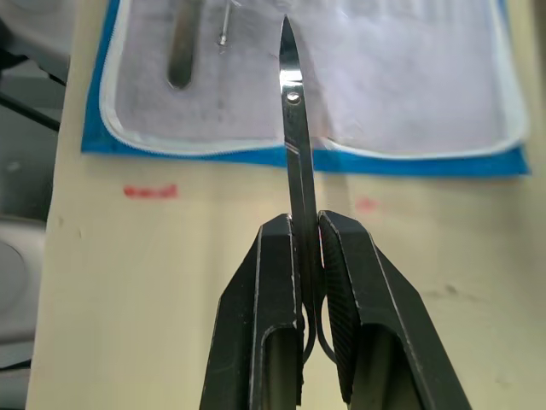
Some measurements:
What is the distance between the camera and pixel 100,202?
Around 13.5 centimeters.
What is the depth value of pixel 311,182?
Approximately 10.9 centimeters.
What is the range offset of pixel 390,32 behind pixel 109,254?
My estimate is 2.0 centimeters.
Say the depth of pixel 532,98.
That's 15.9 centimeters.
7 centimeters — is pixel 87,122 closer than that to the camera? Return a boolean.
false
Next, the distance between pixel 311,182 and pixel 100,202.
Looks like 8.7 centimeters.
